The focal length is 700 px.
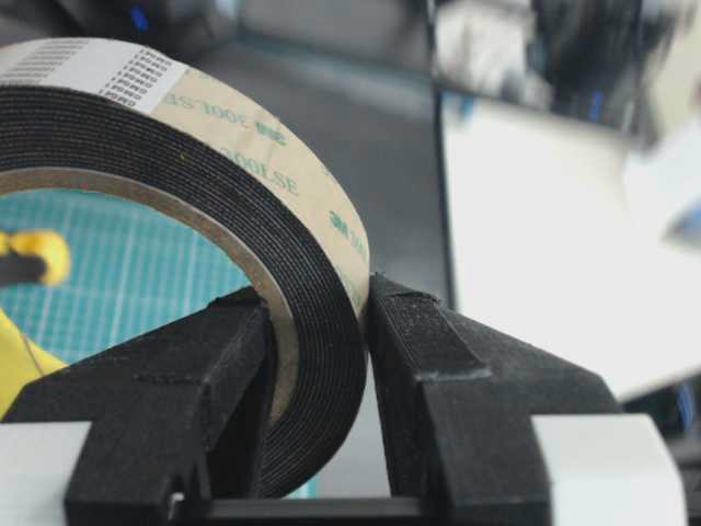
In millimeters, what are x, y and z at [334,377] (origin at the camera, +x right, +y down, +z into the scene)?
(-1, 24, 140)

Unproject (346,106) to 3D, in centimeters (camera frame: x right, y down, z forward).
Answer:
(0.9, -15.4, 70.8)

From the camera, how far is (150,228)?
1.889 ft

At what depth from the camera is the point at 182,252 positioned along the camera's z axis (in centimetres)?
57.5

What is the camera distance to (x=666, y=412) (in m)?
0.36

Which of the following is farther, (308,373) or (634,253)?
(634,253)

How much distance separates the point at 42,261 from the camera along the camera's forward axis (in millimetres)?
335

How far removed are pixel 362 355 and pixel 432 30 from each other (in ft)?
2.41

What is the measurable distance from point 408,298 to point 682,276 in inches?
28.24

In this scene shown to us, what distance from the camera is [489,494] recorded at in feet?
0.23

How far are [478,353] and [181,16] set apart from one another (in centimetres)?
62.1

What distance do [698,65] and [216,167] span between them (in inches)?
39.68

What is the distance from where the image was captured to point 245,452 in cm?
12.7

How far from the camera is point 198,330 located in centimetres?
11.6

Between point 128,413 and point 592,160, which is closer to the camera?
point 128,413

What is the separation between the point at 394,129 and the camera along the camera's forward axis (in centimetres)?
71.5

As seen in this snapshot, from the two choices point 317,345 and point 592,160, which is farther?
point 592,160

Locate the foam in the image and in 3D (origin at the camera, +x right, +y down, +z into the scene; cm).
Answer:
(319, 374), at (-0.4, 2.3, 13.9)
